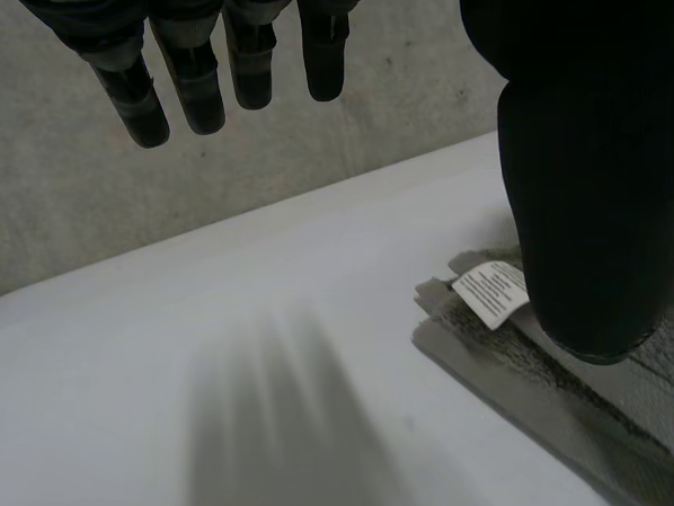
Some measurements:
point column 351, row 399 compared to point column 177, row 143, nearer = Point column 351, row 399
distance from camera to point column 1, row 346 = 437 mm
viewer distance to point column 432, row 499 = 169 mm
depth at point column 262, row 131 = 652 mm
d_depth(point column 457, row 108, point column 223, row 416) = 485 mm
